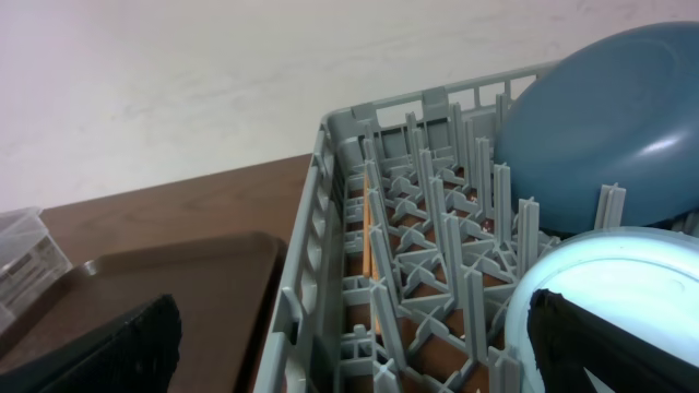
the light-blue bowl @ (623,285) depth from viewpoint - 146 millimeters
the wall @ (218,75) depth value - 565 millimeters
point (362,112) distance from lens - 469 millimeters
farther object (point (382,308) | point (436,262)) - point (436,262)
